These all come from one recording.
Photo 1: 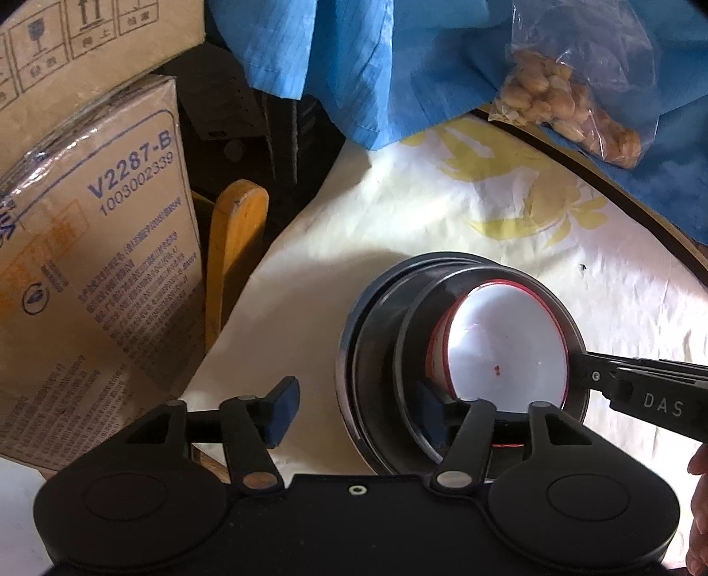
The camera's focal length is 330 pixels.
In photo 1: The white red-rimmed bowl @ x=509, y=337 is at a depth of 18.0 cm.
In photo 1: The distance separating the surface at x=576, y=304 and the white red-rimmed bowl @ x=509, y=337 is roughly 12.7 cm.
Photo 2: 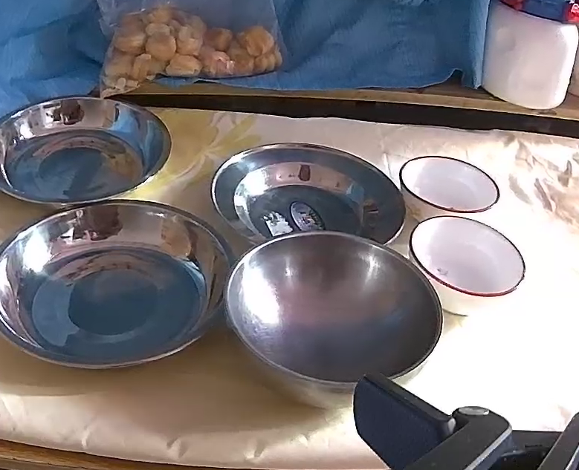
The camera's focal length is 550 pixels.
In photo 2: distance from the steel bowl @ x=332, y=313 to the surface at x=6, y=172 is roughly 29.8 cm
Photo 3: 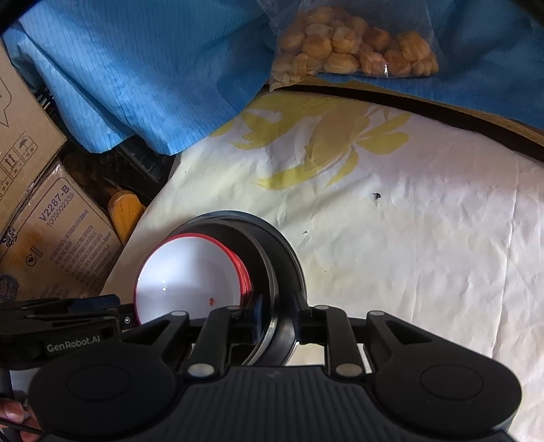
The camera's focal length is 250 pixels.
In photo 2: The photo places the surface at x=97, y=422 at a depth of 26.3 cm.
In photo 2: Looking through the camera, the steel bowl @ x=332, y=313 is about 34.9 cm away.
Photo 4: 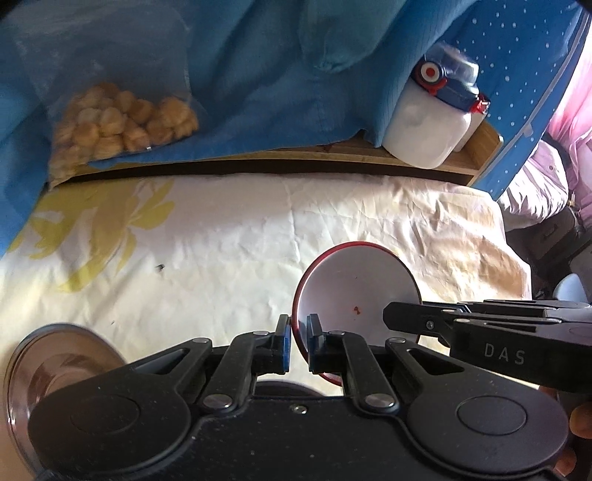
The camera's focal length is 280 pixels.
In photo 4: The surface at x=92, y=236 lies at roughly 22.0 cm from the camera.
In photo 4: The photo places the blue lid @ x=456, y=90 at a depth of 21.9 cm.
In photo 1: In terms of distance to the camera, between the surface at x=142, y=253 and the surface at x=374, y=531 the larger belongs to the surface at x=142, y=253.
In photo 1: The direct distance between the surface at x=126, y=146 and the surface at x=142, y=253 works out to 6.4 cm.
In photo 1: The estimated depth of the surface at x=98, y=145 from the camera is 9.5 cm.
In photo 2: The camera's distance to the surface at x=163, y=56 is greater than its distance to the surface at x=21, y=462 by 26.2 cm.
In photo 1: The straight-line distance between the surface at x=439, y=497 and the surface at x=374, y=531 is 1.5 cm.
